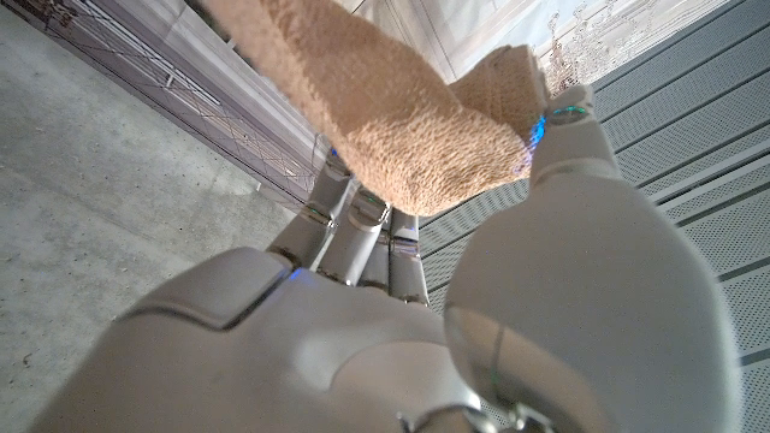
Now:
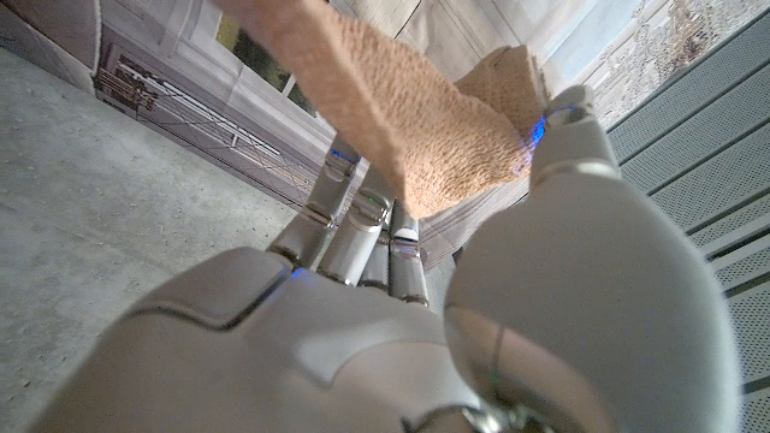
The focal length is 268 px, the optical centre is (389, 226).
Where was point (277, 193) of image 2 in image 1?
[213, 142]
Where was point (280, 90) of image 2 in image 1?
[226, 41]
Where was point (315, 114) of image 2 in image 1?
[261, 73]
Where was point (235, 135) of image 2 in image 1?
[170, 75]
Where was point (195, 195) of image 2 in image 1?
[115, 130]
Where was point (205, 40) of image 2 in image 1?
out of view
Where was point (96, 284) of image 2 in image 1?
[0, 209]
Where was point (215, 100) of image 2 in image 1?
[150, 34]
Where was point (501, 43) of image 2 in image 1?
[431, 51]
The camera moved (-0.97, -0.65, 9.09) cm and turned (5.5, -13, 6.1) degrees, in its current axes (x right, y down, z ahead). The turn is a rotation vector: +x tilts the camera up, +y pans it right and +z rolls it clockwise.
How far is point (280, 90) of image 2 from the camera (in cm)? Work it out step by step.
Same point in image 1: (226, 41)
Lens distortion: small, but non-square pixels can throw off triangulation
Estimated depth ~ 49.8 cm
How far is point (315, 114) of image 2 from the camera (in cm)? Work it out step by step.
Same point in image 1: (261, 73)
Lens distortion: small, but non-square pixels can throw off triangulation
Estimated depth ~ 53.2 cm
